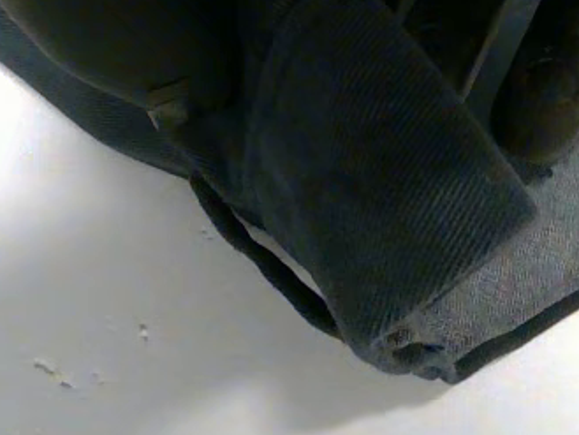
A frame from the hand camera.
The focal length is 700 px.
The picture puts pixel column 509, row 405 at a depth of 14.5 centimeters.
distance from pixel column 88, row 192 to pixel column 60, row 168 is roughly 0.7 centimeters
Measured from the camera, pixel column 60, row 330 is 12.9 centimeters away.
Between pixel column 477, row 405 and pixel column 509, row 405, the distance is 0.7 centimeters.
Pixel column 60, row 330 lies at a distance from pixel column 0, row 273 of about 1.5 centimeters.
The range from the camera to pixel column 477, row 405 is 14.3 centimeters.
